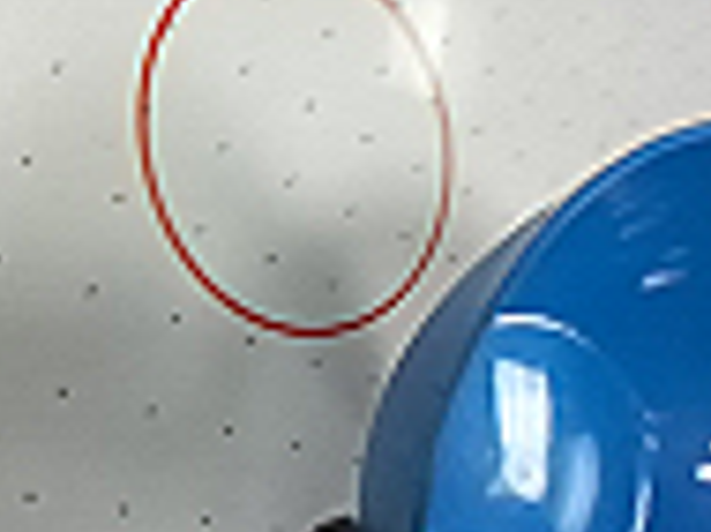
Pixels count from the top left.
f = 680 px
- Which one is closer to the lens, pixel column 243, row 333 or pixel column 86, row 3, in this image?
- Pixel column 86, row 3 is closer.
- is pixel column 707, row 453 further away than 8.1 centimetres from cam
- Yes.
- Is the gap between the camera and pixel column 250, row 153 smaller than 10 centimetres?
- No.
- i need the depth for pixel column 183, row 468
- It's about 18.4 centimetres away.
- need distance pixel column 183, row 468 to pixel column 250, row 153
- Looks like 9.4 centimetres.
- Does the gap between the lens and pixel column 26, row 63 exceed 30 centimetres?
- No.
